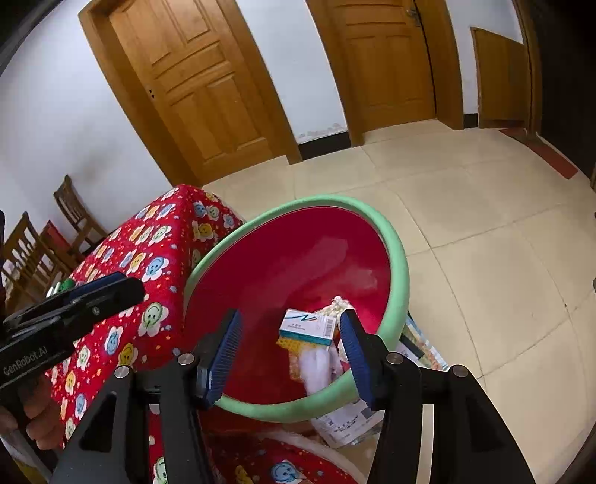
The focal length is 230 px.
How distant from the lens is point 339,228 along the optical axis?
26.4 centimetres

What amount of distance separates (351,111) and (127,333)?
1.549m

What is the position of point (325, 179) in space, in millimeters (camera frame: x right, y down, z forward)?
(186, -432, 1257)

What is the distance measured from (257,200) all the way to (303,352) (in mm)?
1124

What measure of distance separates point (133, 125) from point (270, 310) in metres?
1.633

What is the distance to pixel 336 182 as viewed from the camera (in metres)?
1.206

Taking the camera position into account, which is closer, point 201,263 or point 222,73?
point 201,263

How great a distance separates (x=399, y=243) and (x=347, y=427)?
11.98 inches

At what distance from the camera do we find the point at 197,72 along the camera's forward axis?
3.588 ft

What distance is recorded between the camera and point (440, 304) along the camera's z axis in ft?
2.009

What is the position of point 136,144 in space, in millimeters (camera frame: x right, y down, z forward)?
(-1123, -793, 1226)

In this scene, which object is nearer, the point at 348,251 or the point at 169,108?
the point at 348,251

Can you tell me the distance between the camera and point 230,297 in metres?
0.315

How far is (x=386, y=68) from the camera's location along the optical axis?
1.144 meters

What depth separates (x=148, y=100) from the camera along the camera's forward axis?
1.147 metres

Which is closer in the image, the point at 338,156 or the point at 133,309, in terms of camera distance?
the point at 133,309

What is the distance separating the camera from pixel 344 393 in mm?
131
